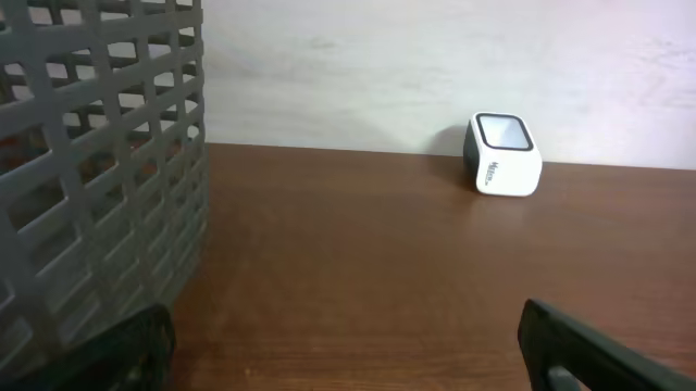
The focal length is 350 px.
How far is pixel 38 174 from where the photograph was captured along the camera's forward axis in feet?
0.44

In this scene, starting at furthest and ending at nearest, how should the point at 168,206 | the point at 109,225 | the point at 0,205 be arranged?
the point at 168,206 → the point at 109,225 → the point at 0,205

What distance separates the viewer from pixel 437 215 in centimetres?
46.4

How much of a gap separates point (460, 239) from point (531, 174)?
17.1cm

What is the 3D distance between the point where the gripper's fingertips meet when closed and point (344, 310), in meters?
0.23

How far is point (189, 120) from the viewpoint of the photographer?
10.82 inches

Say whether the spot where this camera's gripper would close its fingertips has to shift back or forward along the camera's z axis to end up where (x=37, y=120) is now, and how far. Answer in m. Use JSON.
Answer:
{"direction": "forward", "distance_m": 0.037}

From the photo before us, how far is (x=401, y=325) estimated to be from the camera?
12.15 inches

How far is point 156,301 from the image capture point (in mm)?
255

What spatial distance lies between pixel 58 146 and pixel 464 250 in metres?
0.37

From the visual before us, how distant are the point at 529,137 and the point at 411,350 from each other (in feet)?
1.29

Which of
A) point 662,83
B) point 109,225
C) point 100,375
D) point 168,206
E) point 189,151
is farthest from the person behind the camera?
point 662,83

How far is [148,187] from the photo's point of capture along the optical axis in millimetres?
223

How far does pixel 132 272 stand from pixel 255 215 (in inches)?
8.90

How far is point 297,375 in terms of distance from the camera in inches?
10.36

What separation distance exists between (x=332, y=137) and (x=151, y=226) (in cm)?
42.6

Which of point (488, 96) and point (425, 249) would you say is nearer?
point (425, 249)

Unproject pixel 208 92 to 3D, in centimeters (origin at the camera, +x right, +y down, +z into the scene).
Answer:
(-23.8, -17.4, 59.2)

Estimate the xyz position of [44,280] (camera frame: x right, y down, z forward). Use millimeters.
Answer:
(-125, 35, 143)

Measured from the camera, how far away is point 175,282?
0.29 m

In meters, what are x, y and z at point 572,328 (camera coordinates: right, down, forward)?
(0.048, 0.028, 0.075)

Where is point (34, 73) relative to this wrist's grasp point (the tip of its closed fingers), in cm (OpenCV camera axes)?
(-11.4, -7.9, 3.2)

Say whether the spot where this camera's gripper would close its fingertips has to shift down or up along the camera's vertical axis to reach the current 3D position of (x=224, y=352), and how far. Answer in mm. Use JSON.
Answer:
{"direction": "down", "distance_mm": 89}

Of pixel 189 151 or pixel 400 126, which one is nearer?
pixel 189 151

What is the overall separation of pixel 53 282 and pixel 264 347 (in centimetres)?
16.7

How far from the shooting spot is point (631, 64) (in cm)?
56.6
